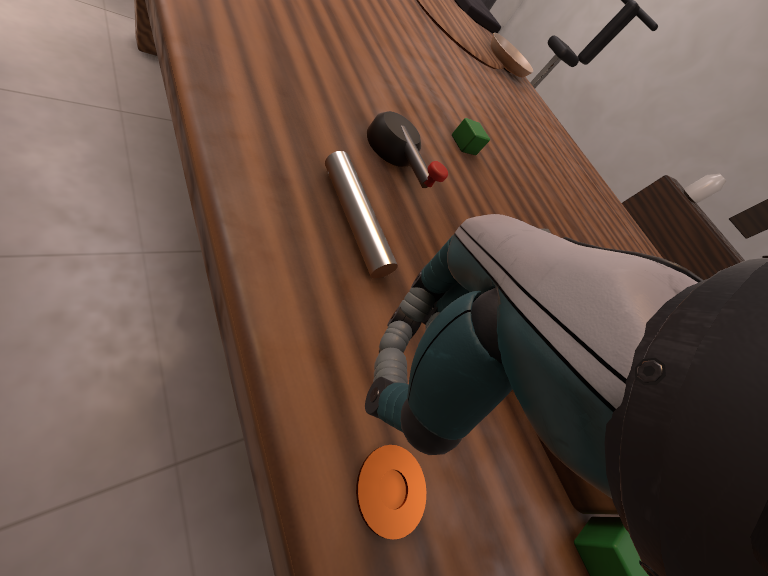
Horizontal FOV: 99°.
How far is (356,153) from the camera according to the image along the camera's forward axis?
40.8cm

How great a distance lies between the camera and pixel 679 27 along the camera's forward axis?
3.392 metres

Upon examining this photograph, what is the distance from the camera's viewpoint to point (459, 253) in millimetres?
119

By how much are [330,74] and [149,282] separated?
2.671ft

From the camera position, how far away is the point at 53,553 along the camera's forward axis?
0.624 m

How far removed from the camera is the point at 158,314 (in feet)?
2.995

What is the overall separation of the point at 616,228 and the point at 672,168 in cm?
385.1

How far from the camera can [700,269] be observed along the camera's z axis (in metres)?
2.690

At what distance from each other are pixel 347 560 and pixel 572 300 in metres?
0.217

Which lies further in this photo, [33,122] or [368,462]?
[33,122]

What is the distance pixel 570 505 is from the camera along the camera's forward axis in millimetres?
309

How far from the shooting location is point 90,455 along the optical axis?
2.337 feet

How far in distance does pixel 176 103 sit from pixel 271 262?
0.197 m

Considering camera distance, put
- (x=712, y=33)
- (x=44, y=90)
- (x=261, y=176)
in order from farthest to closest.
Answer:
(x=712, y=33), (x=44, y=90), (x=261, y=176)

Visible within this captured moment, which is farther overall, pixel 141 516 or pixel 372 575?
pixel 141 516

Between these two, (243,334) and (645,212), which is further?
(645,212)

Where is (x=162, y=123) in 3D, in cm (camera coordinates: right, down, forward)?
(-83.2, -61.8, 122.9)

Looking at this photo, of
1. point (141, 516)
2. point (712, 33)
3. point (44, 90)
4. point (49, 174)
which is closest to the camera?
point (141, 516)

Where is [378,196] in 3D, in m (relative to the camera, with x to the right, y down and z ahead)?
(-0.007, -0.109, 0.388)

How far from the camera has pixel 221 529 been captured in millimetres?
764

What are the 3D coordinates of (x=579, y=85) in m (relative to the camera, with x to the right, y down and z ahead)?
(2.479, -2.568, 4.148)

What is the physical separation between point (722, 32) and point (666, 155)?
1.119m

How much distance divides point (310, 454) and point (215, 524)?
30.91 inches
